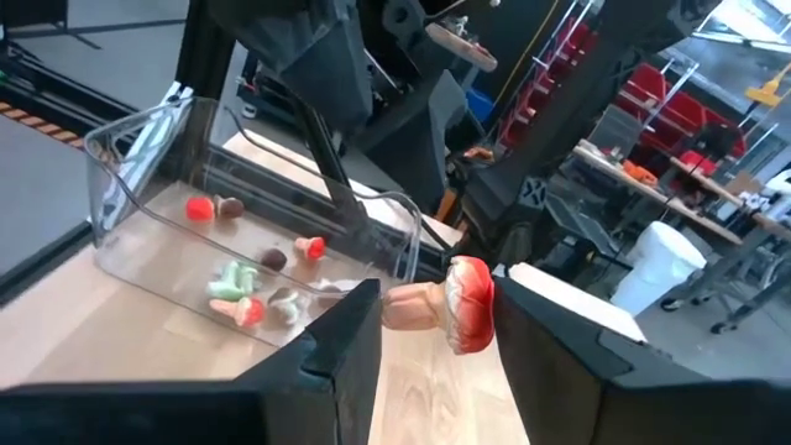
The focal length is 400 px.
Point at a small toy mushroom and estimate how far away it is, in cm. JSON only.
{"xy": [245, 309], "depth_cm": 32.9}
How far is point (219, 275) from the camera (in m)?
0.330
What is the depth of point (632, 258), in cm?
277.3
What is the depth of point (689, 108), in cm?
371.3
